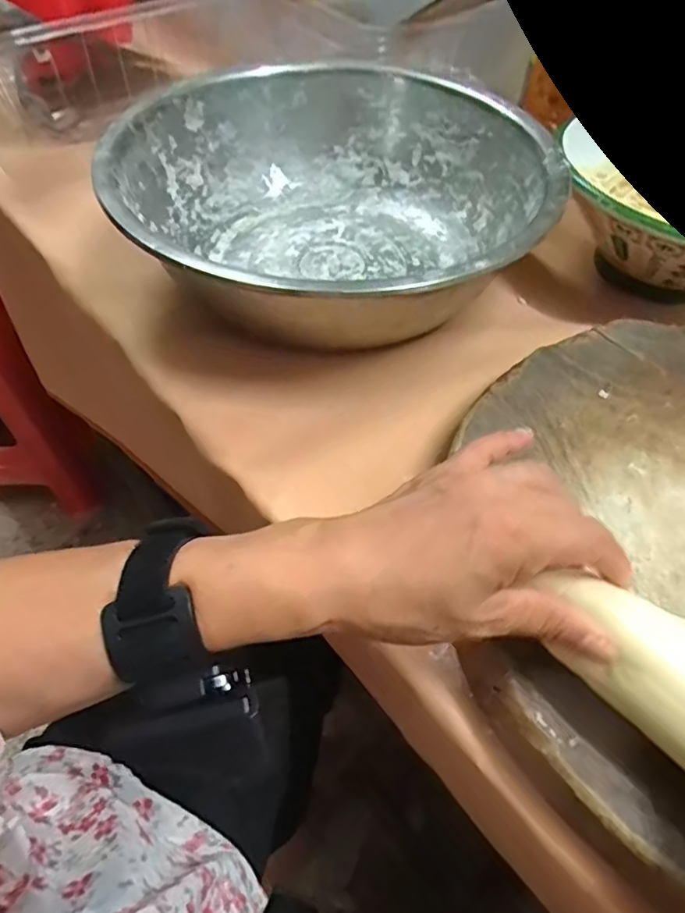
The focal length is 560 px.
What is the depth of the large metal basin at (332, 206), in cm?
45.6
